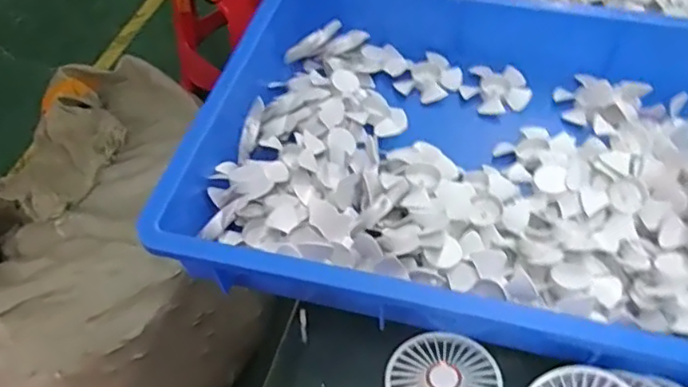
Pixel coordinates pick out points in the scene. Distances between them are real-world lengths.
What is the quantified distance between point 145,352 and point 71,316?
12.7 cm

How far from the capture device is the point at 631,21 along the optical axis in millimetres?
638

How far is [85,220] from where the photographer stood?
3.352 feet

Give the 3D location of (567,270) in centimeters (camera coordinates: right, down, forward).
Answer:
(17.7, 6.2, 47.6)

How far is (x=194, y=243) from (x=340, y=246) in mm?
117

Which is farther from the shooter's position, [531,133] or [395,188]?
[531,133]

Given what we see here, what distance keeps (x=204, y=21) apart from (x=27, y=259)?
0.789 m

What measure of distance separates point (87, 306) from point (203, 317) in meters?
0.184

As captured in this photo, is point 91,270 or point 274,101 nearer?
point 274,101

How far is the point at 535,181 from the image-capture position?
539 mm

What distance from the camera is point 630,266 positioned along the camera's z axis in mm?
483

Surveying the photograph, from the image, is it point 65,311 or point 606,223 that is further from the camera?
point 65,311

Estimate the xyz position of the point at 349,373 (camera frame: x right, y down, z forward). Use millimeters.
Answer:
(4, 147, 480)

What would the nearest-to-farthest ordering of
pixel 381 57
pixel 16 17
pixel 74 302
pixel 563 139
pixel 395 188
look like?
1. pixel 395 188
2. pixel 563 139
3. pixel 381 57
4. pixel 74 302
5. pixel 16 17

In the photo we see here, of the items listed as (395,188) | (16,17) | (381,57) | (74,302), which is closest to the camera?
(395,188)

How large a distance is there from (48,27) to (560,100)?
1690mm

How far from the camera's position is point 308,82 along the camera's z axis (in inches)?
26.10

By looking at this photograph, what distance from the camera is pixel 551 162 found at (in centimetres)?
54.8

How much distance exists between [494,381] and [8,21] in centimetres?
192.9

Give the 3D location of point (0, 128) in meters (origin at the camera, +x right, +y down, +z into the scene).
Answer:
(-0.917, -0.167, 1.647)

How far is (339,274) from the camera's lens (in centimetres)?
45.3

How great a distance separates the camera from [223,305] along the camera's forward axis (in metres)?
1.032

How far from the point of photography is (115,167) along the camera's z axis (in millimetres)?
1087
